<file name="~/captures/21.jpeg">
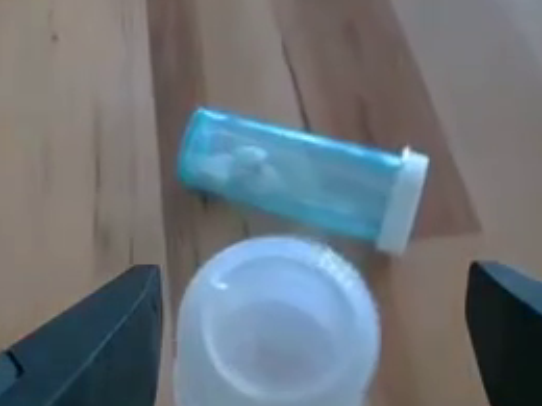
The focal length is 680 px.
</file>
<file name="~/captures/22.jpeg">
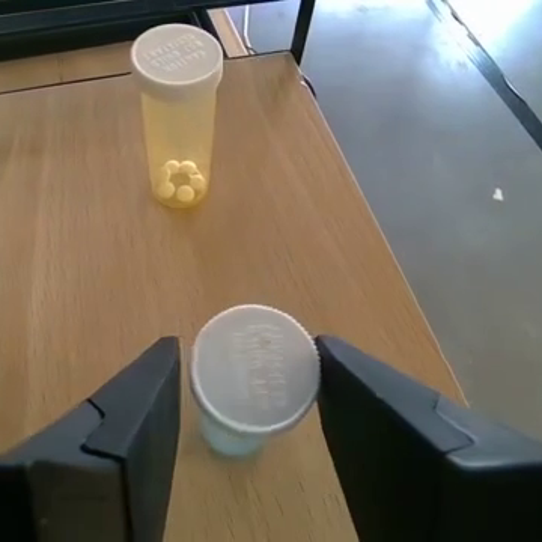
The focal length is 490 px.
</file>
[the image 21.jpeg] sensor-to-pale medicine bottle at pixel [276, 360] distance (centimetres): 10
